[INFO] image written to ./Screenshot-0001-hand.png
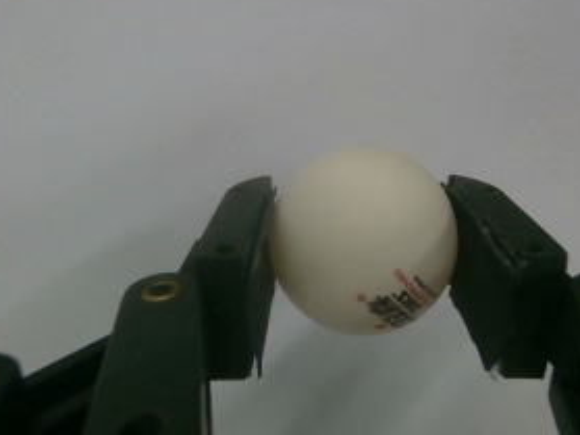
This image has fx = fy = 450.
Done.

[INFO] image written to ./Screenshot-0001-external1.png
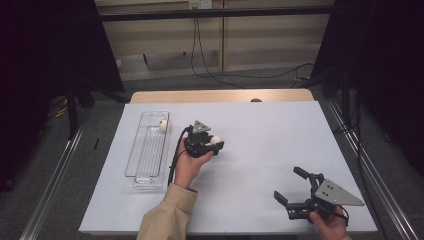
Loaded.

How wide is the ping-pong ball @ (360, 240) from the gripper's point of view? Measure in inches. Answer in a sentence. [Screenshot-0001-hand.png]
To fit around the ping-pong ball @ (360, 240), the fingers should spread 1.2 inches.
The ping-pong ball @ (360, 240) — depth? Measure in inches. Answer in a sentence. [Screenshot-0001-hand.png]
In camera coordinates, the ping-pong ball @ (360, 240) has a depth of 2.7 inches.
